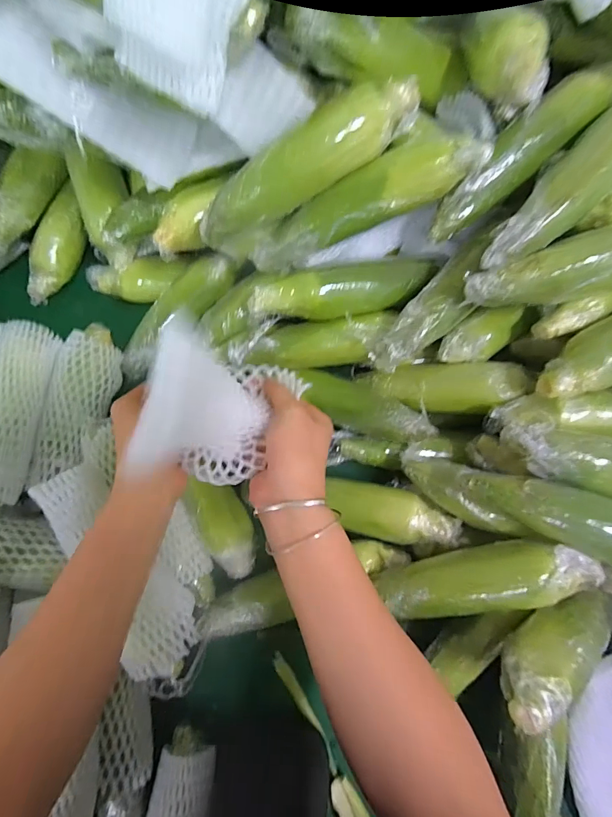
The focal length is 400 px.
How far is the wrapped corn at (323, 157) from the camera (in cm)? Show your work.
Edges: (203, 242), (414, 83)
Physical size ≈ 25.2 cm
Size in the image = √((414 - 203)² + (242 - 83)²) = 264 px
Distance = focal length · physical size / size in the image = 400 · 25.2 / 264 = 38.2 cm
